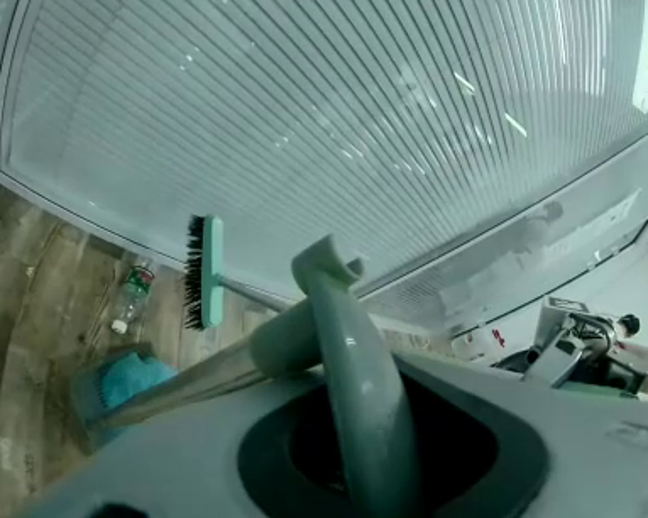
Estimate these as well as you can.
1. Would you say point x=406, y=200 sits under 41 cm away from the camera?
no
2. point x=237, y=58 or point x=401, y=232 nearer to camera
point x=237, y=58
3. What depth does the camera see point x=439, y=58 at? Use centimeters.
around 36.4 cm
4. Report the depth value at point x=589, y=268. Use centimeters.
around 184.3 cm
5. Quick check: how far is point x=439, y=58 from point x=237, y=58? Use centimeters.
around 36.5 cm
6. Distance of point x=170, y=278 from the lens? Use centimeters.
around 73.3 cm
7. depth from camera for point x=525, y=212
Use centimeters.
around 72.5 cm
